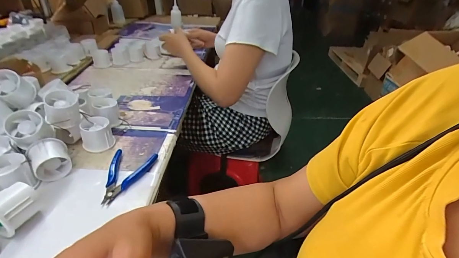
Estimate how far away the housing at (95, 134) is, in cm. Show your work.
Opposite edges: (97, 116), (97, 152)
True size parallel to the image plane ≈ 7.3 cm
Apparent size = 152 - 116 = 36 px
Focal length ≈ 250 px
Depth = focal length × true size / apparent size = 250 × 7.3 / 36 = 50.7 cm
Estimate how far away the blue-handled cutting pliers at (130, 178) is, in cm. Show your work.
Opposite edges: (101, 203), (158, 154)
True size parallel to the image plane ≈ 12.9 cm
Apparent size = √((158 - 101)² + (203 - 154)²) = 75 px
Depth = focal length × true size / apparent size = 250 × 12.9 / 75 = 43.0 cm
